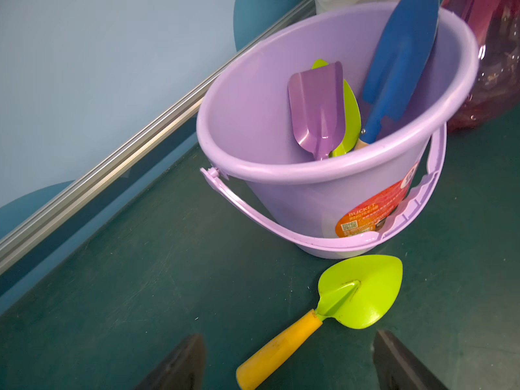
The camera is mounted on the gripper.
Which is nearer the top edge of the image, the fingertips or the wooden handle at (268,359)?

The fingertips

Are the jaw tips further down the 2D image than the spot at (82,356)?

No

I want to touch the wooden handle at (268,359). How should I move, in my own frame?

Left: 2.0 cm, down: 12.9 cm, forward: 6.7 cm

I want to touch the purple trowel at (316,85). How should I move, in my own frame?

Right: 3.1 cm, up: 9.5 cm, forward: 21.7 cm

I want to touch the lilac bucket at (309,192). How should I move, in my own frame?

Right: 1.3 cm, up: 3.5 cm, forward: 6.5 cm

